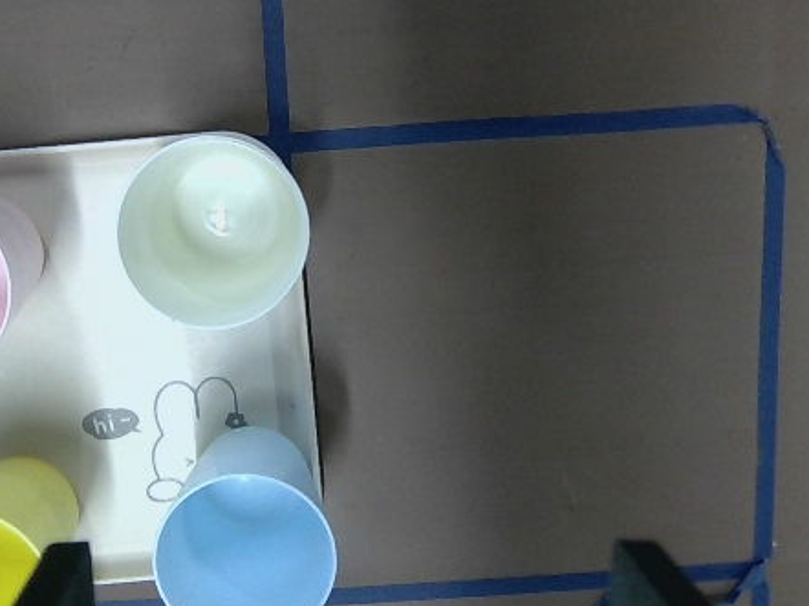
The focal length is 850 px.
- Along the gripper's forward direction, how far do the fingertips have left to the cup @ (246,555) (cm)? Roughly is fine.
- ~24 cm.
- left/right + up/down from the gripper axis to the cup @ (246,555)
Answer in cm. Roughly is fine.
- Left 4 cm and down 12 cm.
